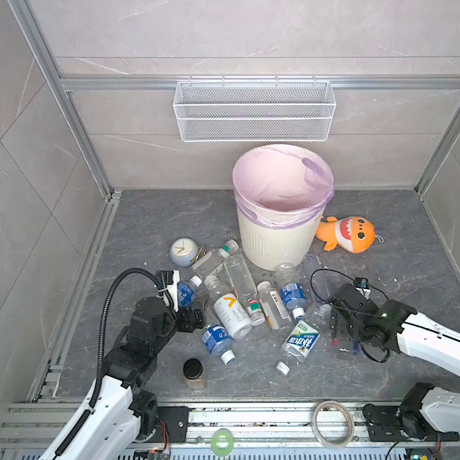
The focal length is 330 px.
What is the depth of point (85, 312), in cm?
93.6
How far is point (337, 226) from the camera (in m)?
1.025
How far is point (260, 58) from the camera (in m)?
0.886
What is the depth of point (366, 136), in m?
1.084
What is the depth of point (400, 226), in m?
1.130
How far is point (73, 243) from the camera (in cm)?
104.6
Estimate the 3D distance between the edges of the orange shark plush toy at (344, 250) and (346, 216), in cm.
10.7
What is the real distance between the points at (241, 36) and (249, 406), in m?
0.919
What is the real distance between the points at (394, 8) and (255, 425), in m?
1.051
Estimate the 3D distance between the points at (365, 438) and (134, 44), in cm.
111.2
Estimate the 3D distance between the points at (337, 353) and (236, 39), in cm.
84.0
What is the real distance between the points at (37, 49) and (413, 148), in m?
1.154
